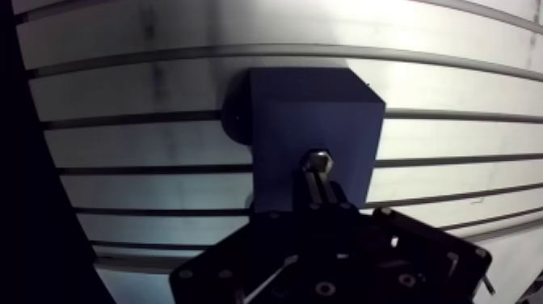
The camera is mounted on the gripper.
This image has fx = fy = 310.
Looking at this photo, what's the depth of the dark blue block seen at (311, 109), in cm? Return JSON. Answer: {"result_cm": 16.2}
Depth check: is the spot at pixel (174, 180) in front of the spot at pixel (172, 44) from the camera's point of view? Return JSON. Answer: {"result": false}
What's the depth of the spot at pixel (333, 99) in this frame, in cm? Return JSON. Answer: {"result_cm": 16.5}
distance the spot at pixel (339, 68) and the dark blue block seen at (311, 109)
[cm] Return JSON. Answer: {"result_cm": 7.4}
